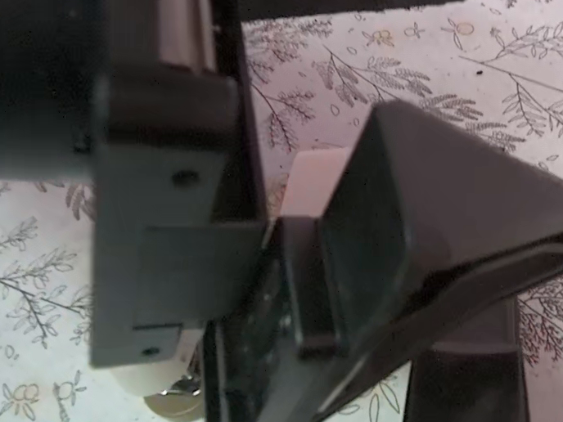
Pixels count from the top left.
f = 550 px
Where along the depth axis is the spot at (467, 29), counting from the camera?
It's roughly 0.257 m from the lens.
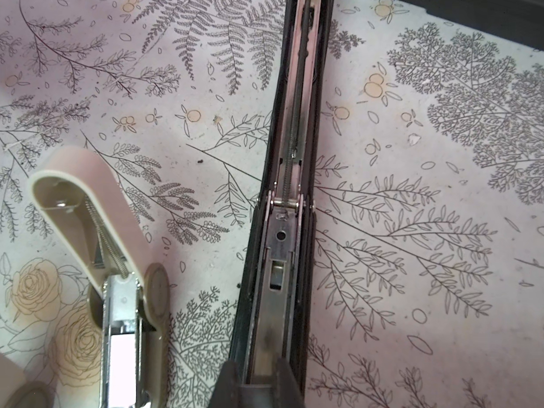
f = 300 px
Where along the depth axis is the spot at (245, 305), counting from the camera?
It's roughly 0.129 m from the lens.
